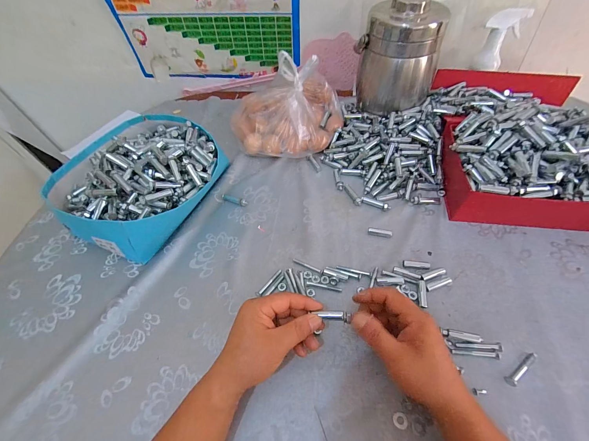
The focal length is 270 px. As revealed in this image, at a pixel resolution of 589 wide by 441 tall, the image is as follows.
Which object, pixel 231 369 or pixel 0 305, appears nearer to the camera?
pixel 231 369

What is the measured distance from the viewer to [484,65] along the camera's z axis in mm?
610

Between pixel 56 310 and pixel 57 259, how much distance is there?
107 mm

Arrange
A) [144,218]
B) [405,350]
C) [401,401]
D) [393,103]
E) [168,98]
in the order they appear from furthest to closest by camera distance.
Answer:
[168,98] → [393,103] → [144,218] → [401,401] → [405,350]

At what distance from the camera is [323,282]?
1.375 ft

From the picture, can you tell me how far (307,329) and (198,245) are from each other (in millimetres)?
266

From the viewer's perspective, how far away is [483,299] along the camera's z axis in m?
0.40

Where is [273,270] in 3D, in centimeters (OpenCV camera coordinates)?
(-3.4, 8.2, 44.0)

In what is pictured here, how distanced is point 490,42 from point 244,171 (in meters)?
0.61

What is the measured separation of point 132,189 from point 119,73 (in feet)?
1.99

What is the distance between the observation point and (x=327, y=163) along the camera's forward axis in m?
0.58

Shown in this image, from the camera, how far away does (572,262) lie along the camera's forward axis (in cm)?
41.9

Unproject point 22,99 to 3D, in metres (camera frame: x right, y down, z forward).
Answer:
(-0.947, -0.422, 0.935)

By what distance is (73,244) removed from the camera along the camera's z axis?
19.49 inches

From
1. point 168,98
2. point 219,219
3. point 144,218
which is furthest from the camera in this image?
point 168,98

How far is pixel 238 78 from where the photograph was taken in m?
0.77

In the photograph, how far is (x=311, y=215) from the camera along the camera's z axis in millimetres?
504

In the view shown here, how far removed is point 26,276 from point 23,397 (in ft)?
0.67

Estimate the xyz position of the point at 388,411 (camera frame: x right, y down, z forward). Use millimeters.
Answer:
(113, 228, 322)

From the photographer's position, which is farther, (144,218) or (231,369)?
(144,218)

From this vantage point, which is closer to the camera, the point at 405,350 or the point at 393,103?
the point at 405,350

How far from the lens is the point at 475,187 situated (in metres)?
0.42

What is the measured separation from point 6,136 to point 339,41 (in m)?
1.16
